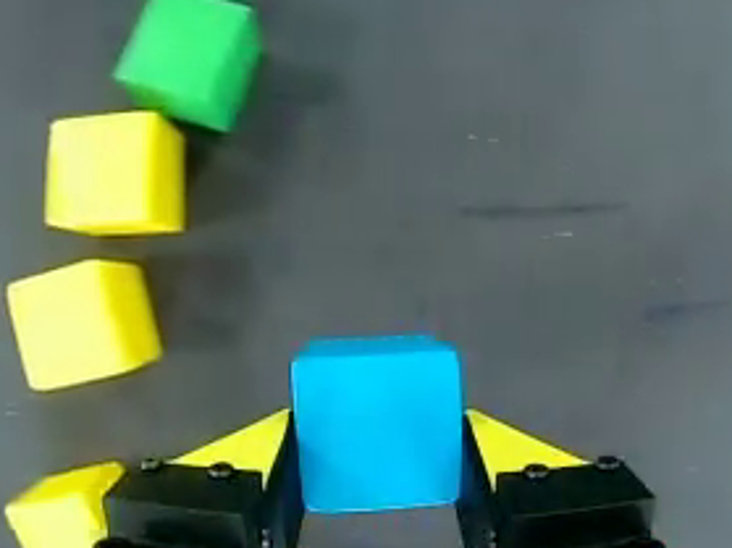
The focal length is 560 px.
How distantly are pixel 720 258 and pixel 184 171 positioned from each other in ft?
0.607

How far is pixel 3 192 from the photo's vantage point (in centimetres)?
16.1

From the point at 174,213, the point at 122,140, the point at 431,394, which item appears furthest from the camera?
the point at 174,213

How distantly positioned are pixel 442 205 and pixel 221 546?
0.121m

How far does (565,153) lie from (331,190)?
76mm

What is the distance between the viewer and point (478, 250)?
16.7 cm

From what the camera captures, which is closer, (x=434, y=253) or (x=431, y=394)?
(x=431, y=394)

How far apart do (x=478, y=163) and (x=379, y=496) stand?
0.354 feet

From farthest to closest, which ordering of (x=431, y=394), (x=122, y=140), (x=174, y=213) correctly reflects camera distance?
(x=174, y=213) > (x=122, y=140) > (x=431, y=394)

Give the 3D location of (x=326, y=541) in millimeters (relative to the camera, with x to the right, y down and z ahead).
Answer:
(-13, 86, 163)

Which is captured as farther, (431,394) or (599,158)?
(599,158)

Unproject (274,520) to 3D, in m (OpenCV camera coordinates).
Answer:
(-0.015, 0.041, 0.084)

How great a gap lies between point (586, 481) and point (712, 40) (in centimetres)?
18.5

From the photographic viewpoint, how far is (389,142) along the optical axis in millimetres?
167

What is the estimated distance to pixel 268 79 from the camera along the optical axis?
0.543 feet

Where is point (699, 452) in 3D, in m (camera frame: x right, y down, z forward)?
(0.119, 0.068, 0.168)

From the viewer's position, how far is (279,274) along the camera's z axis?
6.47 inches

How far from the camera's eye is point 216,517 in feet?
0.235

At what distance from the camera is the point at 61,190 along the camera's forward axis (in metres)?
0.132

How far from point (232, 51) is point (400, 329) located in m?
0.094

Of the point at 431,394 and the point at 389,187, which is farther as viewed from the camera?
the point at 389,187

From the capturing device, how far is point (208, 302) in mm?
163

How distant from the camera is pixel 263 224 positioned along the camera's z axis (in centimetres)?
16.4
